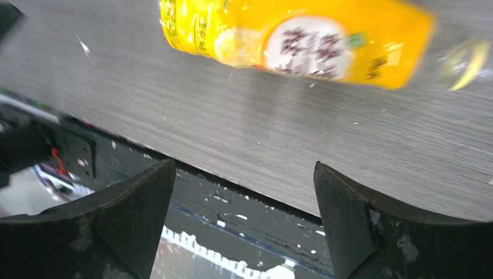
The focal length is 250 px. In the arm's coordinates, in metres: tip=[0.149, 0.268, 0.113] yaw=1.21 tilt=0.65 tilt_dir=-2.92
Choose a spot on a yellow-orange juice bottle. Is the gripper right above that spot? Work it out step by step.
Yellow-orange juice bottle: at (377, 43)
Spot straight below the gripper: (286, 124)
Error right in the picture ≈ 0.063 m
Error up in the picture ≈ 0.071 m
Picture right, in the arm's axes = (cos(yaw), sin(yaw)) = (cos(1.21), sin(1.21)) = (0.353, 0.936)
Picture up, in the arm's axes = (-sin(yaw), cos(yaw)) = (-0.936, 0.353)
Move = error right * picture right + error up * picture up = 0.063 * (0.353, 0.936) + 0.071 * (-0.936, 0.353) = (-0.044, 0.084) m
New position = tip + move = (0.149, 0.268) + (-0.044, 0.084) = (0.105, 0.352) m
Distance to move = sqrt((-0.044)^2 + 0.084^2) = 0.095 m
Lined up (within 0.02 m)? 0.095 >= 0.02, so no
